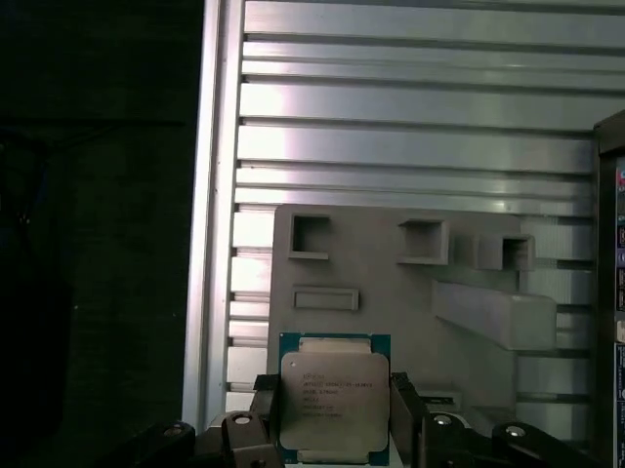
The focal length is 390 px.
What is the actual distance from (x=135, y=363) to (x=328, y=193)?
3.525 ft

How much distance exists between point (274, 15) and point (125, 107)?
1.04m

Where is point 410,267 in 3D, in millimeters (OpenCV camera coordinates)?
(88, 26, 340)

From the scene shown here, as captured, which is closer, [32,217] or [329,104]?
[329,104]

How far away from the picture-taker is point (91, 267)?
1194 mm

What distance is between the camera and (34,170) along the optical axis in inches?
43.23

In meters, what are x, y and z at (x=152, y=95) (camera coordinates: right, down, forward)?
(-0.500, -0.454, 1.220)

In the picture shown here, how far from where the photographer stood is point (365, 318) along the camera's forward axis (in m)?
0.34

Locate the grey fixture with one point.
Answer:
(390, 293)

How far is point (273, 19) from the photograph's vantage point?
0.36 m

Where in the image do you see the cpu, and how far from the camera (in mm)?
(334,409), 150 mm

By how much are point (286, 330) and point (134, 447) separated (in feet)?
0.80

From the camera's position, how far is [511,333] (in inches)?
7.83

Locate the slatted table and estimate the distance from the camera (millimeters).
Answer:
(390, 108), 354 millimeters

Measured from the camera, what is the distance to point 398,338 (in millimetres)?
336

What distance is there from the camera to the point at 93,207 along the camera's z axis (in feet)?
3.95

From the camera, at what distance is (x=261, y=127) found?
354 mm

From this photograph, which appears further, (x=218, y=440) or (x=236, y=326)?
(x=236, y=326)

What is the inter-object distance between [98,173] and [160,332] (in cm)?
53.9

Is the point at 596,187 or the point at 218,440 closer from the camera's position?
the point at 218,440
